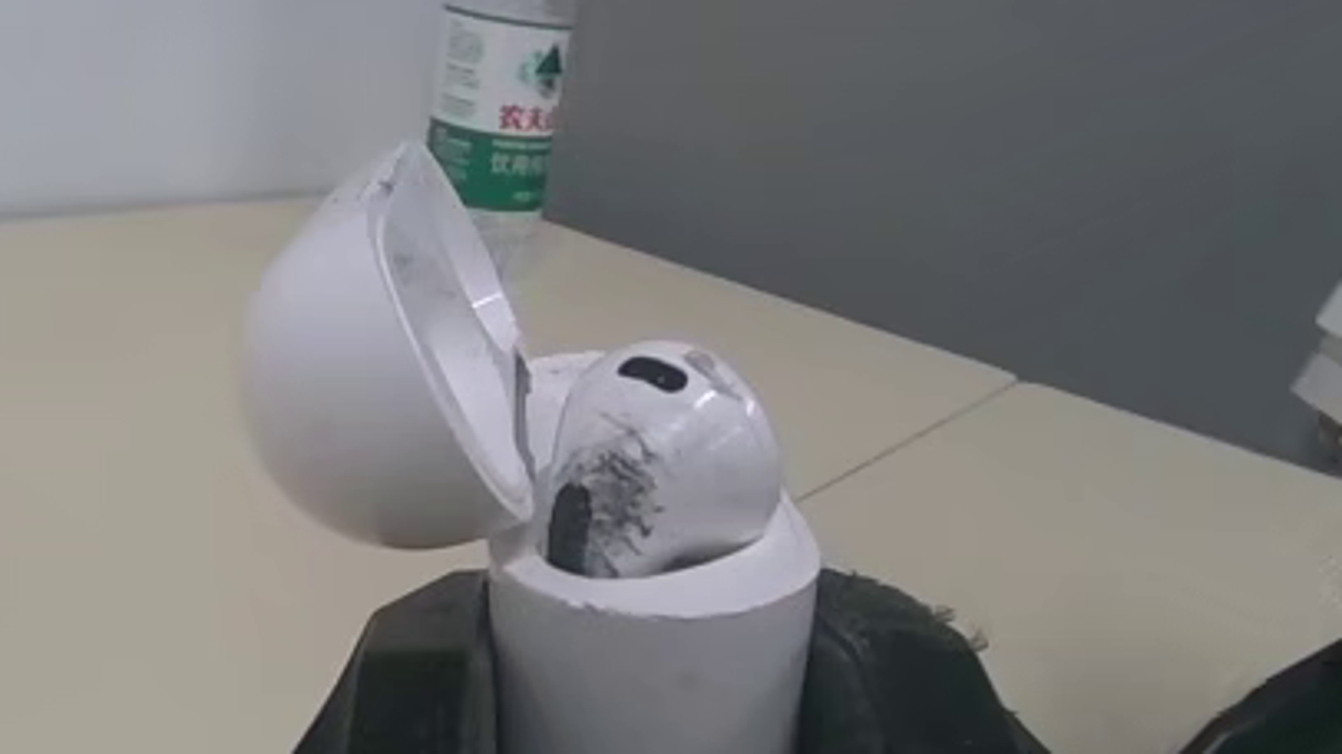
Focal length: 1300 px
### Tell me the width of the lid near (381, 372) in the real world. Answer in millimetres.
approx. 18 millimetres

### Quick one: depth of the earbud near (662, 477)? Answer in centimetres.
approx. 7.5 centimetres

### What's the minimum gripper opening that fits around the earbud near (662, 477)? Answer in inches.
approx. 0.5 inches

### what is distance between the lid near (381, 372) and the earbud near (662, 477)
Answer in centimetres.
approx. 1.7 centimetres

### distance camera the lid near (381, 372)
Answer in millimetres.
approx. 73 millimetres

